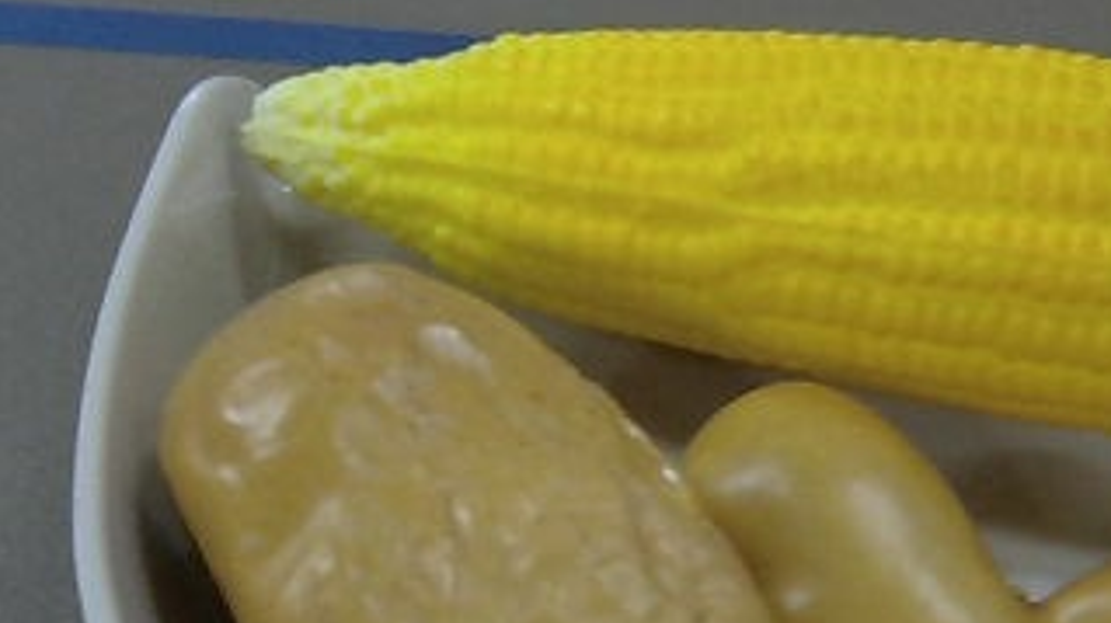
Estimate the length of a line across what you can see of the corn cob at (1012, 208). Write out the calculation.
True size ≈ 4.5 cm
Edges: (985, 409), (1035, 50)
Apparent size = sqrt((1035 - 985)^2 + (409 - 50)^2) = 362 px
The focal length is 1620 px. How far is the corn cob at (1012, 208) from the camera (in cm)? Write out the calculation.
Distance from the camera = focal length * true size / apparent size = 1620 * 4.5 / 362 = 20.1 cm
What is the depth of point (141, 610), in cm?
16.9
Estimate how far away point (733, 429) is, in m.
0.19
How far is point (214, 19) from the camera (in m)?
0.28
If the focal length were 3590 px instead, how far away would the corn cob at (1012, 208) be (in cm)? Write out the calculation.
Distance from the camera = focal length * true size / apparent size = 3590 * 4.5 / 362 = 44.6 cm
